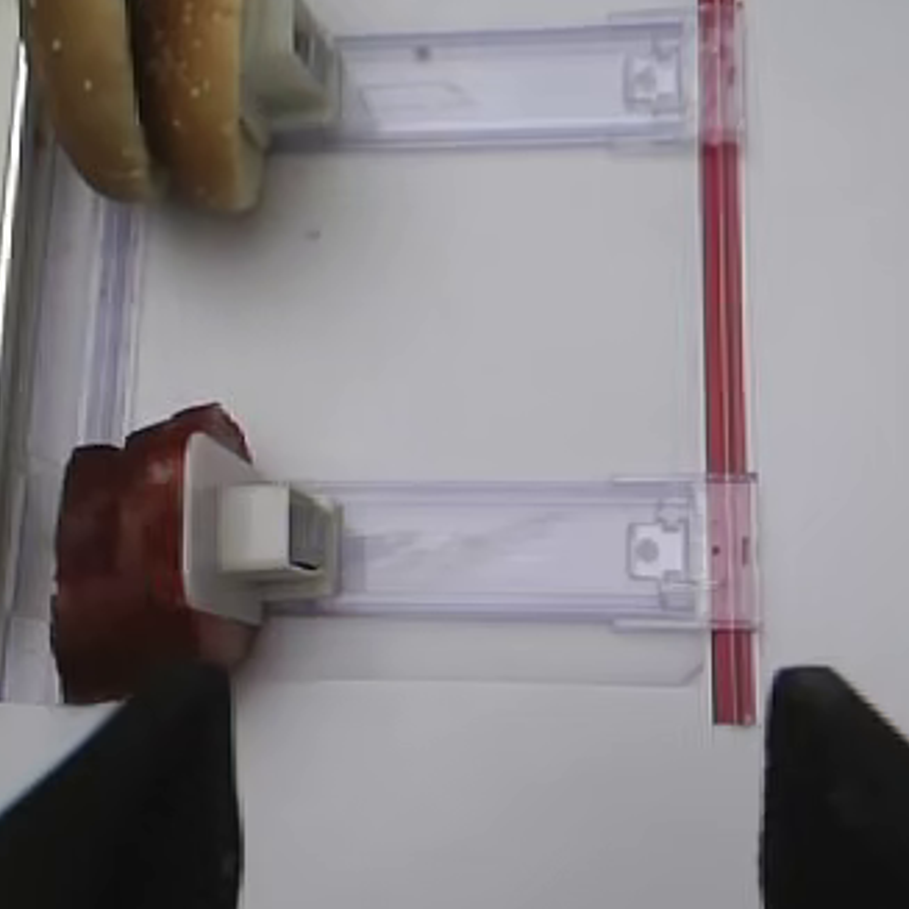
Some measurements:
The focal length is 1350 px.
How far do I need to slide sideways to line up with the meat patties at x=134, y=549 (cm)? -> left: 7.8
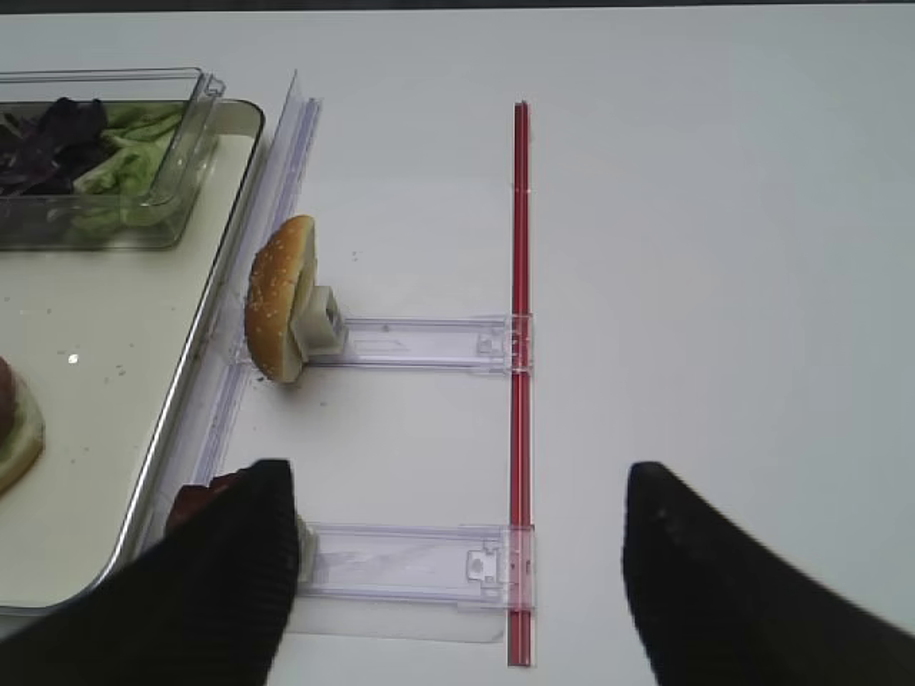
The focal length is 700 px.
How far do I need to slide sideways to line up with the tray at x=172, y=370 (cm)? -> left: 16.5
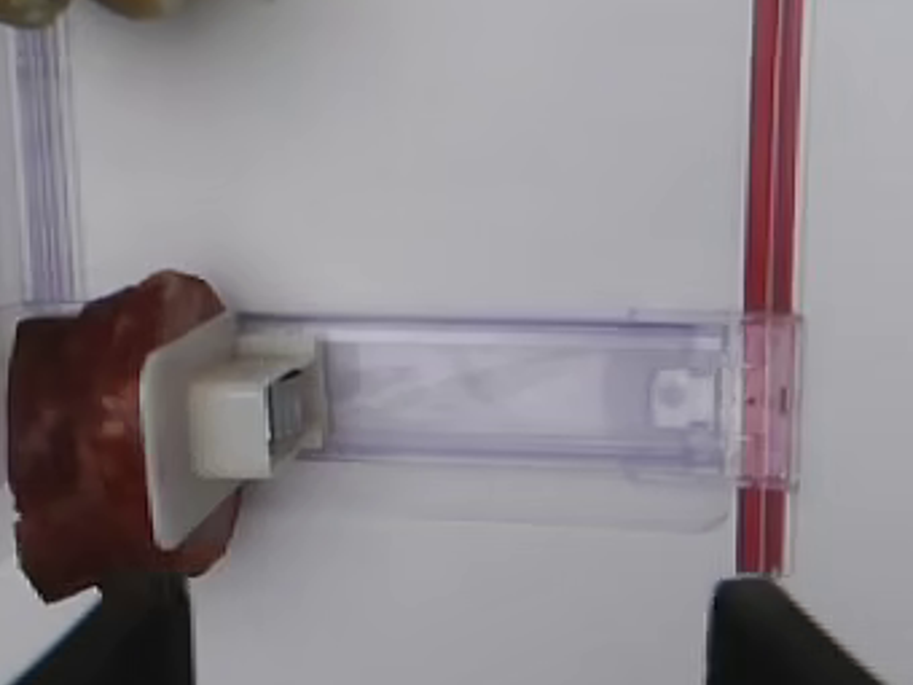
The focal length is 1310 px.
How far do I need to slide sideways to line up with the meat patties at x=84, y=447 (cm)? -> left: 6.9
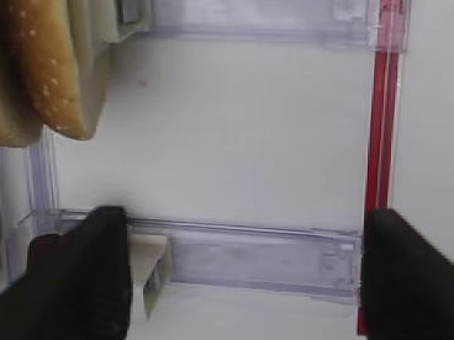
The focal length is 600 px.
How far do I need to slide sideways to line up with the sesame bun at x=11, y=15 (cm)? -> left: 7.6
